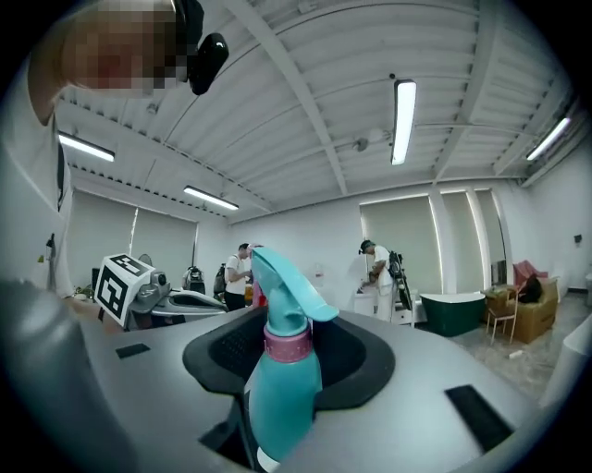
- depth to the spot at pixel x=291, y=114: 1.22 m.
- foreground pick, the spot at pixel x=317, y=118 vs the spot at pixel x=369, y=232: The spot at pixel x=317, y=118.
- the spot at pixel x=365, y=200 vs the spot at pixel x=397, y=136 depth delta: 1.58 m.
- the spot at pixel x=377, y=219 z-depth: 2.58 m.
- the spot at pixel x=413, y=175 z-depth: 2.05 m.
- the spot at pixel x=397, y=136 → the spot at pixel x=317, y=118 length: 0.86 m.
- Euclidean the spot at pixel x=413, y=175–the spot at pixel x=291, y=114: 2.43 m.
